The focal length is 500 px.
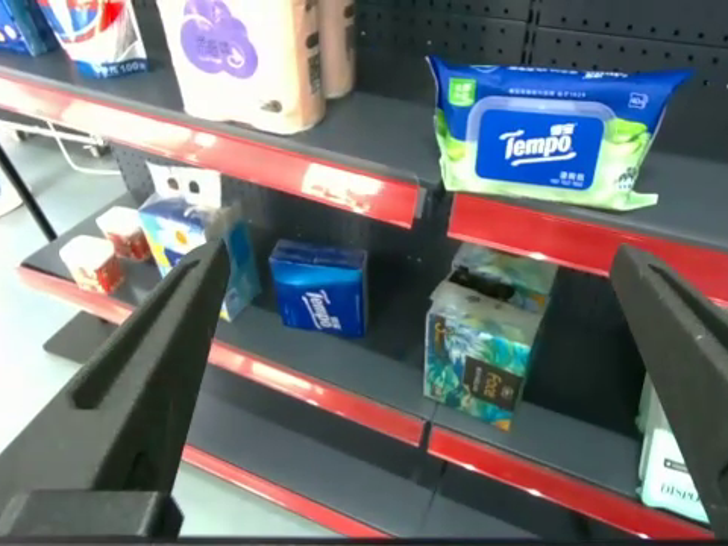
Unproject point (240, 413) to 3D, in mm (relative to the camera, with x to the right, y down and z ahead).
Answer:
(-273, 312, 1128)

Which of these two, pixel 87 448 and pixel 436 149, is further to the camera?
pixel 436 149

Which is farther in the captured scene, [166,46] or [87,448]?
[166,46]

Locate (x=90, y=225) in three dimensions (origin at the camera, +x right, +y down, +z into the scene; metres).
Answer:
(-0.535, -0.094, 1.010)

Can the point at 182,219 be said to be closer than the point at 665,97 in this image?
No

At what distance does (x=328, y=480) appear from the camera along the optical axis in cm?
101.0

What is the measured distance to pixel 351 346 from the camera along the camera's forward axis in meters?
0.809

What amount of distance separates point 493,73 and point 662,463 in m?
0.518

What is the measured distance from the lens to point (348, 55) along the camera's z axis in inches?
21.64

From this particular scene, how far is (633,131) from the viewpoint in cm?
37.4

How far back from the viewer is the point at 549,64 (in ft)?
2.008

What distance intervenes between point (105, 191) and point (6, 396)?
94.6 centimetres

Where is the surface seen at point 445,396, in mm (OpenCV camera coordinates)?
(115, 174, 706)

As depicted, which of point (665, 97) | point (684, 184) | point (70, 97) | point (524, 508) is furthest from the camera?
point (524, 508)

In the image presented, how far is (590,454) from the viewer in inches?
26.17

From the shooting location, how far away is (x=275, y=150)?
0.493 metres

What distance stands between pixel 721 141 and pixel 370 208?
1.178 ft

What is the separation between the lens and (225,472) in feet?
3.473

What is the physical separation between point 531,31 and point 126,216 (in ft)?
2.555

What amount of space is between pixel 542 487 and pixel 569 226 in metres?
0.408

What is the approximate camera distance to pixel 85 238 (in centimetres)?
92.8

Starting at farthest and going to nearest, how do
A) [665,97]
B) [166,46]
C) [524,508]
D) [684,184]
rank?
1. [524,508]
2. [166,46]
3. [684,184]
4. [665,97]

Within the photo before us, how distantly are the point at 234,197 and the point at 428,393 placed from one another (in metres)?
0.414
